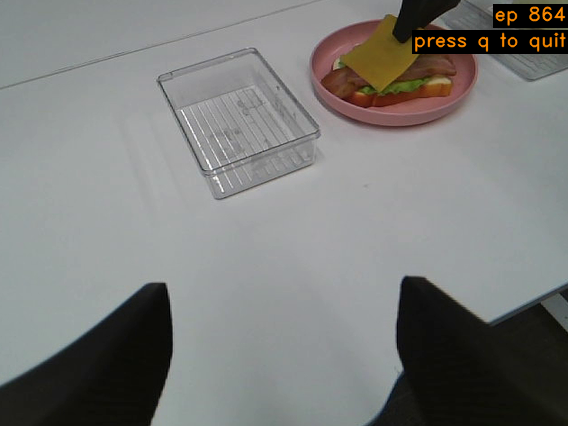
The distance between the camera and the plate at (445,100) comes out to 22 in.
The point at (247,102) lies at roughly 23 in from the camera.
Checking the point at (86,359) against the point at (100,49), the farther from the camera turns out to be the point at (100,49).
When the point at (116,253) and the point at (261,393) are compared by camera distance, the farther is the point at (116,253).
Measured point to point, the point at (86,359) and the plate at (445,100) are 22 in apart.
